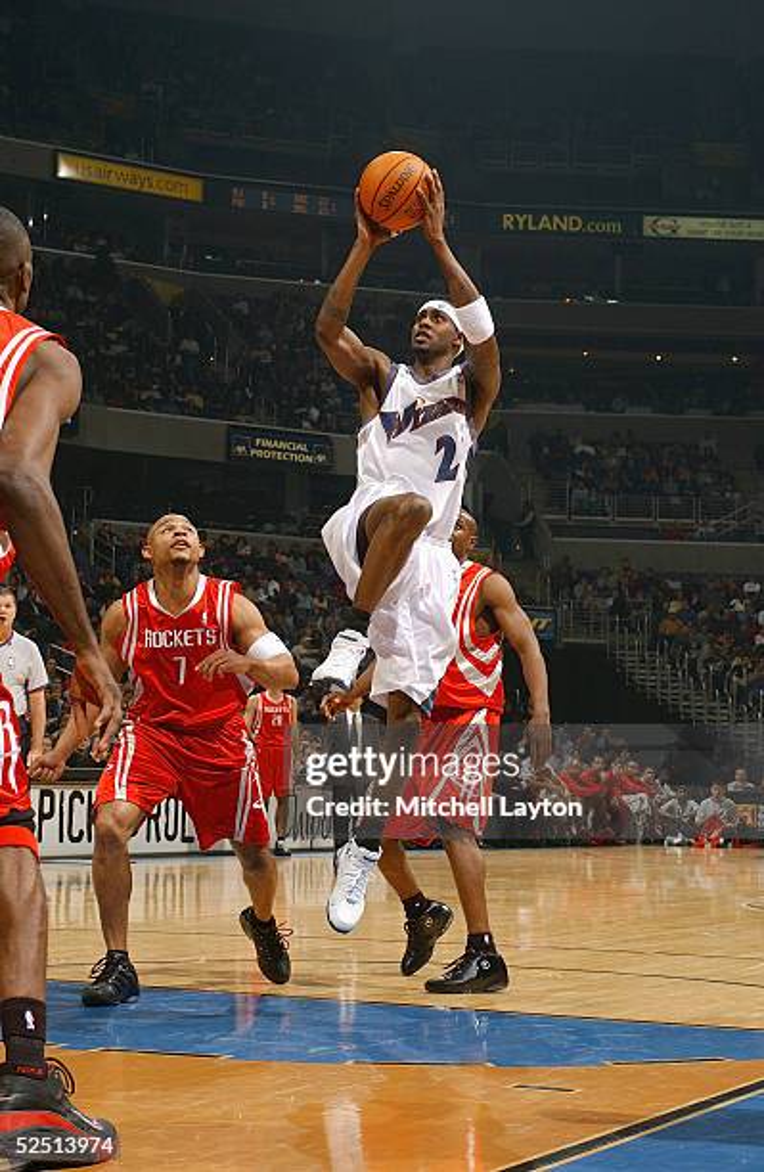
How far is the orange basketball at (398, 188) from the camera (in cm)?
621.1
